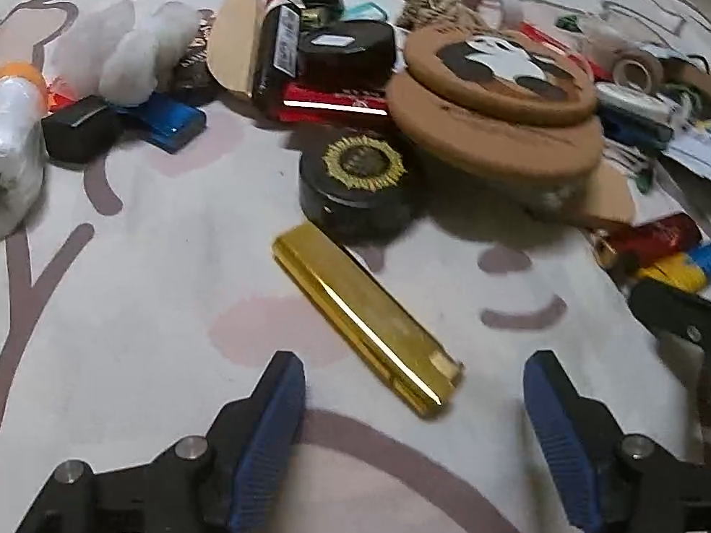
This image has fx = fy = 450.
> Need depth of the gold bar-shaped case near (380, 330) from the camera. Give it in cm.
14
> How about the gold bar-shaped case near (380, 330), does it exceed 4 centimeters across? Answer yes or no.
no
